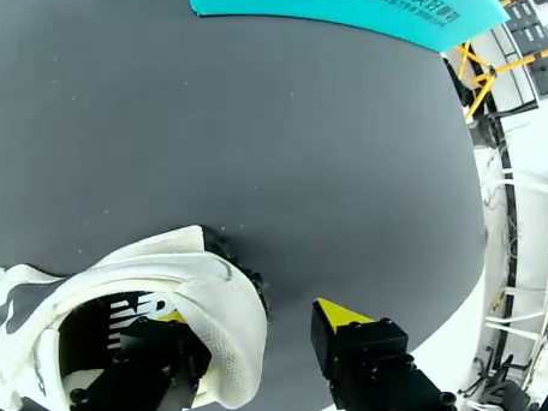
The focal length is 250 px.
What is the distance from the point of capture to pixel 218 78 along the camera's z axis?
184mm

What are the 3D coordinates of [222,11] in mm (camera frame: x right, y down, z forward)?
(-45, -177, 179)

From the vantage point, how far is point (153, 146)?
167mm

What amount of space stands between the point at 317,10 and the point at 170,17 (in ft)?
0.473

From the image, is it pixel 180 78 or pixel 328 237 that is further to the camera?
pixel 328 237

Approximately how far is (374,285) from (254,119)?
0.189 meters

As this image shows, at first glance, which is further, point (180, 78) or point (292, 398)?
point (292, 398)

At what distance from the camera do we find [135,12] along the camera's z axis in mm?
158

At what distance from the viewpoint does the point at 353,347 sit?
0.074 metres

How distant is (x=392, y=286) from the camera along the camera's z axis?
0.238 metres

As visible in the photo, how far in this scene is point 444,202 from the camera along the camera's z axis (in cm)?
27.5

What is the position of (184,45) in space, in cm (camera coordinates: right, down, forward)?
(-7.4, -13.6, 17.4)

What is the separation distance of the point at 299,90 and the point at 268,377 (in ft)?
0.841

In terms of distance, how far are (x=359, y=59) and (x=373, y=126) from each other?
0.267 ft

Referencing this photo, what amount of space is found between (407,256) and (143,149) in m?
0.272

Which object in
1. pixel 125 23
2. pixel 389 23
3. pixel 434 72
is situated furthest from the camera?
pixel 434 72

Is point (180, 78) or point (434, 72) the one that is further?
point (434, 72)

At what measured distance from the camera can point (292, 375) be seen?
0.197m

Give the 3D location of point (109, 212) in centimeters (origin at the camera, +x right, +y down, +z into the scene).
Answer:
(-11.7, 0.4, 15.4)

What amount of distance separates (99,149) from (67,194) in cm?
4.1

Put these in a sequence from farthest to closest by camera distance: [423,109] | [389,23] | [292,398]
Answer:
[423,109] > [389,23] > [292,398]

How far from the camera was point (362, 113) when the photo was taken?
23.1 centimetres

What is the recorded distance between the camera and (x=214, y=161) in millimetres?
181
